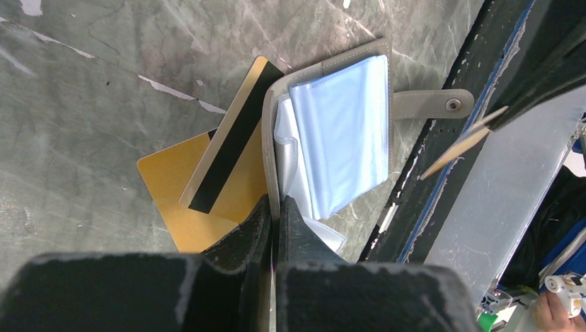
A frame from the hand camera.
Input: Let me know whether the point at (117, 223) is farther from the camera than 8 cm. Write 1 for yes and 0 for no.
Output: 1
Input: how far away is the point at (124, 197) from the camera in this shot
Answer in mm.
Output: 138 mm
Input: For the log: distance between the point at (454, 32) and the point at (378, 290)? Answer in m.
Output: 0.270 m
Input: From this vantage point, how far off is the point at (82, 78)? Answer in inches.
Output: 4.5 in
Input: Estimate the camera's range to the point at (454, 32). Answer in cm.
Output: 24.3 cm
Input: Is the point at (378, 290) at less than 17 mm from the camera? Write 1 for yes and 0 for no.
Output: 0
